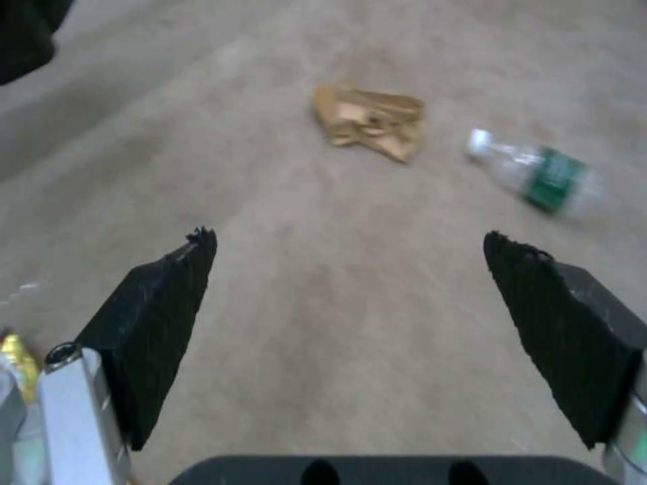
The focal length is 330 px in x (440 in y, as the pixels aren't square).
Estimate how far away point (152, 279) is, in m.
0.087
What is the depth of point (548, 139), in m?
0.573
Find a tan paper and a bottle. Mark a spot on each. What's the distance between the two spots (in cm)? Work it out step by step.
Tan paper: at (370, 122), depth ≈ 50.8 cm
Bottle: at (540, 177), depth ≈ 46.7 cm
Gap in the image plane ≈ 24.6 cm
Depth gap = 50.8 - 46.7 = 4.1 cm
Distance = sqrt(gap in the image plane^2 + depth gap^2) = sqrt(24.6^2 + 4.1^2) = 24.9 cm
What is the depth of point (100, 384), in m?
0.067
